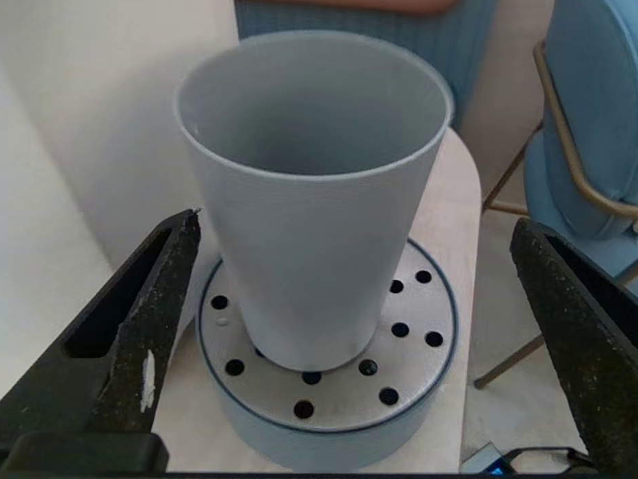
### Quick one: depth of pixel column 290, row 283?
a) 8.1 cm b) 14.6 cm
b

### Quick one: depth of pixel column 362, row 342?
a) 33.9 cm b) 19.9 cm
b

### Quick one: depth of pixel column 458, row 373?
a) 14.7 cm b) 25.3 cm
b

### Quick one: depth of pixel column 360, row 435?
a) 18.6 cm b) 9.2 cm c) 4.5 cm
a

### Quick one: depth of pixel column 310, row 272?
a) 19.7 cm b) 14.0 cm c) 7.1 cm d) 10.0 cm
b

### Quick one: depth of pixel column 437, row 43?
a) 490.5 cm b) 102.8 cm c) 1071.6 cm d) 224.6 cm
b

